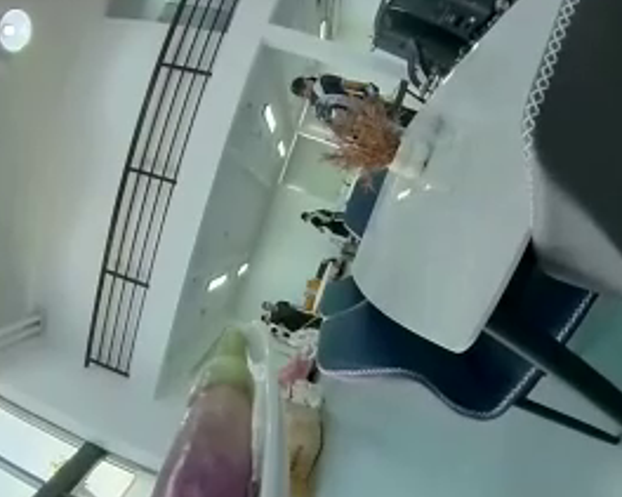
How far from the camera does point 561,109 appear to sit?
0.265 metres

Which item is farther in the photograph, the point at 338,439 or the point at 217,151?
the point at 217,151

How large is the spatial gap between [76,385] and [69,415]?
2.188ft

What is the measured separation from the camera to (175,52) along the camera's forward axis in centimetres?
465.7

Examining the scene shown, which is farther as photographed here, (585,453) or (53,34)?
(53,34)

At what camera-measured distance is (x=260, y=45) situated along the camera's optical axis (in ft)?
15.034

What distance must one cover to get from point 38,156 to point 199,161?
2.584m

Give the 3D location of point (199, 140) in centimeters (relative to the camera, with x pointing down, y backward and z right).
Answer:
(-147.3, -463.8, -143.7)

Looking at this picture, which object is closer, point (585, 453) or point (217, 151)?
point (585, 453)

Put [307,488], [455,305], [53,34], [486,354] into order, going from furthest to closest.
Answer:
[53,34] > [307,488] > [486,354] > [455,305]

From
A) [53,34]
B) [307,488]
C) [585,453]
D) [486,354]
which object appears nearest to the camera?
[486,354]

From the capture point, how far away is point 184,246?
4.740 meters

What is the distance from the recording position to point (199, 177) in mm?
4673

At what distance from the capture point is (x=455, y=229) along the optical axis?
57.5cm

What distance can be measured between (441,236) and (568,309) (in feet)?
1.004

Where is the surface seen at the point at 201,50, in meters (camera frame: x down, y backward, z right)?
(-2.778, -4.677, -1.413)

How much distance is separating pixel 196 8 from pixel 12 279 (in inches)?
196.26

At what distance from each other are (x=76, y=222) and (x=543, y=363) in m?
5.723

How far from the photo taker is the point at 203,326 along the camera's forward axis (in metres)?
6.093

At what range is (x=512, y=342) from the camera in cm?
42.2

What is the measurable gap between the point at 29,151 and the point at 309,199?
17.150ft

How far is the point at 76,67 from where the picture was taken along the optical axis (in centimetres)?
455.6

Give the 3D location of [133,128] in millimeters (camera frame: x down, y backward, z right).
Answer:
(-1771, -4670, -2408)
